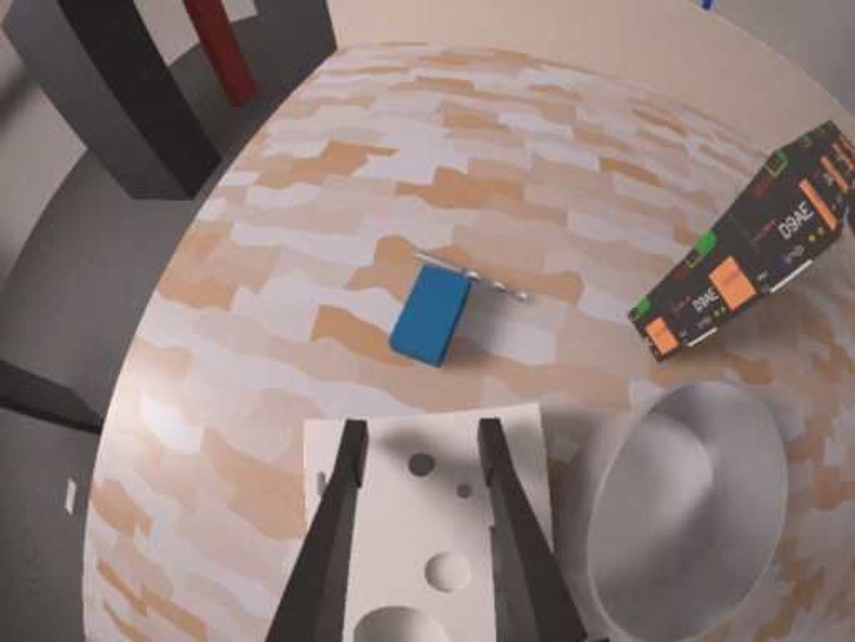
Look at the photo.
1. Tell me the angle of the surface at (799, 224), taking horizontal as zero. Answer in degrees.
90
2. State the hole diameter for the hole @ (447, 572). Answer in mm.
23
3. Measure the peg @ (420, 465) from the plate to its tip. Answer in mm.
34
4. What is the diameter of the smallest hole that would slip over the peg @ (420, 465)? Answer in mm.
10
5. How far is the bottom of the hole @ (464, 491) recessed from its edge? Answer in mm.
7
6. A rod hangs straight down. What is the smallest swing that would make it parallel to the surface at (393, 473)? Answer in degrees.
90
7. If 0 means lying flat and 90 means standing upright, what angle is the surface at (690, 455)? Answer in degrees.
0
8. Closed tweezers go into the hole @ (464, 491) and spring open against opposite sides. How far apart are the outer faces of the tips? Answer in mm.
8
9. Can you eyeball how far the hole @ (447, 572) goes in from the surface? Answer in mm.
4
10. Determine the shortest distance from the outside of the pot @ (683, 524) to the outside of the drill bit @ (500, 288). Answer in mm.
98
